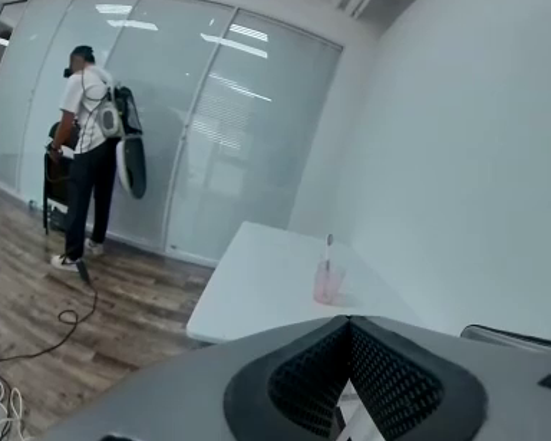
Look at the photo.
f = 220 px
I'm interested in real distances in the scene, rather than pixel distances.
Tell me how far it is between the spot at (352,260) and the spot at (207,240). They're about 1.54 m apart.
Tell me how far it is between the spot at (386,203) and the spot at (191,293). They're about 1.54 m apart.
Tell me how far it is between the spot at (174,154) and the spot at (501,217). They're about 2.25 m apart.
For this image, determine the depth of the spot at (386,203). Looks like 0.92 m.
